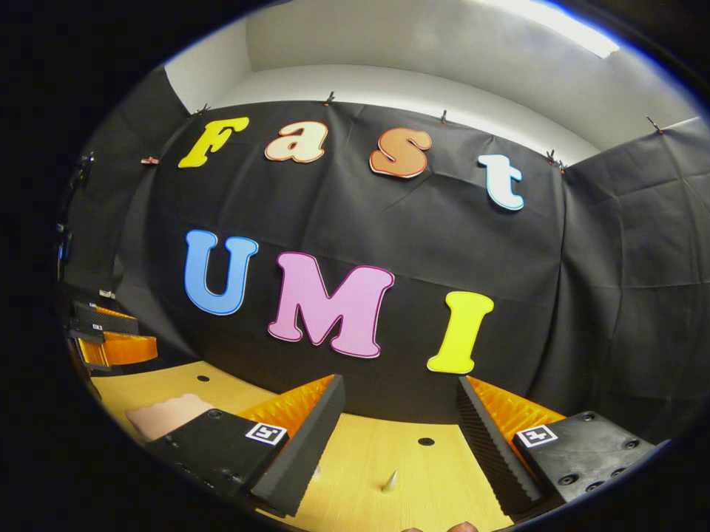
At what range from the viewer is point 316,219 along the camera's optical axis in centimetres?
70.8

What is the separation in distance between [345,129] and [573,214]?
985mm

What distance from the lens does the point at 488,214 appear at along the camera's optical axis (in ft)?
2.200

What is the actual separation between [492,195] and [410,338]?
1.979 ft

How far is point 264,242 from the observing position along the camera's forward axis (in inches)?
28.10

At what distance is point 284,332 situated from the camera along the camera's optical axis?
0.691m

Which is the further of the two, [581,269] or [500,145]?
[500,145]

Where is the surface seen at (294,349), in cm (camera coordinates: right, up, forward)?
(-20.1, -29.5, 69.4)

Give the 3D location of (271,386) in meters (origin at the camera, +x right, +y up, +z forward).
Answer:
(-0.334, -0.496, 0.738)

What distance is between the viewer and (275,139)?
74.5 centimetres

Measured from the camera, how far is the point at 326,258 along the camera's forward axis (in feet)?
2.267

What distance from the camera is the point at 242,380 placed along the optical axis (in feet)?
2.563

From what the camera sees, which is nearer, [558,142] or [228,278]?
[228,278]

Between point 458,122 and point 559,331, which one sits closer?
point 559,331

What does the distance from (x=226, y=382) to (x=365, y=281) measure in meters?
0.748

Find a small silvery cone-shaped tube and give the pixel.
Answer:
(390,482)

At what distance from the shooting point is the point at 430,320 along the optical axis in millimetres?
649

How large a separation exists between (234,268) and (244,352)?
12.92 inches
